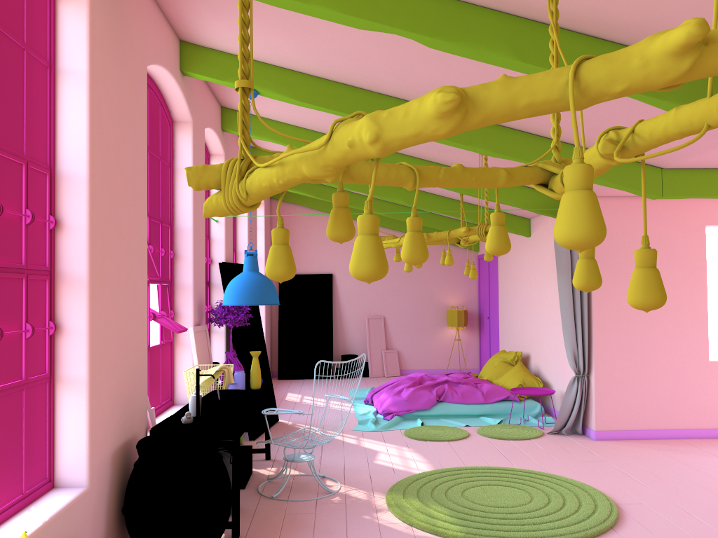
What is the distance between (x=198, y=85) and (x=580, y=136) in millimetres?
3832

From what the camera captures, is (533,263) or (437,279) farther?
(437,279)

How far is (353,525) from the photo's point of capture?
15.8 ft

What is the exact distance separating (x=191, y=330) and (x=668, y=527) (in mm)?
4399

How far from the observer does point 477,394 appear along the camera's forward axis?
29.5ft

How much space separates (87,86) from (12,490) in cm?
224

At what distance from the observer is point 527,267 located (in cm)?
1001

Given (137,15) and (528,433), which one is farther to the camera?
(528,433)

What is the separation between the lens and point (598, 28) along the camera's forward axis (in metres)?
3.65

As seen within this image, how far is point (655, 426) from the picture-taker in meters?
7.47

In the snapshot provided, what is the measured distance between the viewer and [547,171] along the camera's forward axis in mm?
2493

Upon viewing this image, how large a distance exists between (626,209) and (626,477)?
3.22 metres

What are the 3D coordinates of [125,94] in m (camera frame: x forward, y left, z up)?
(4.21, 1.58, 1.23)

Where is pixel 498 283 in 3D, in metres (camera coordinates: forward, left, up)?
(11.80, -2.65, -0.14)

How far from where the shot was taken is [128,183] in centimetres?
425

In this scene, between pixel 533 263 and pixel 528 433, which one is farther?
pixel 533 263

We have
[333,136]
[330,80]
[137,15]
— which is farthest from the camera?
[330,80]

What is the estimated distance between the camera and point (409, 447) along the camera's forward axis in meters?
7.20

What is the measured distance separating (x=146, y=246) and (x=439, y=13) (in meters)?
2.63

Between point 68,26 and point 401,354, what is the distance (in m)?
10.6

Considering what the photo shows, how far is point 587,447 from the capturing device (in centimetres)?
708

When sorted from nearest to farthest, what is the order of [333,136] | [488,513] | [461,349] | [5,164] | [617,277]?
[333,136] → [5,164] → [488,513] → [617,277] → [461,349]

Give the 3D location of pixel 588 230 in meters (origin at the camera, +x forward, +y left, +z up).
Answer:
(1.21, -0.45, 0.09)
